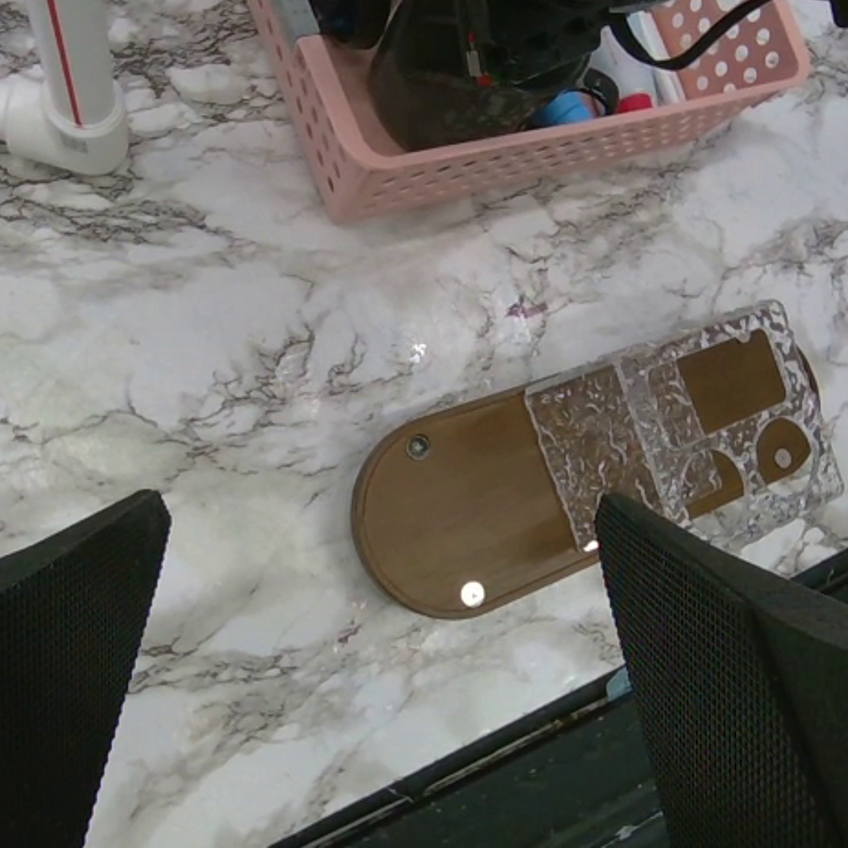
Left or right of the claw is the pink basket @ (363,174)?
Left, that's it.
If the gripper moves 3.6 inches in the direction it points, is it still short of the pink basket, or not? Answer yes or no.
Yes
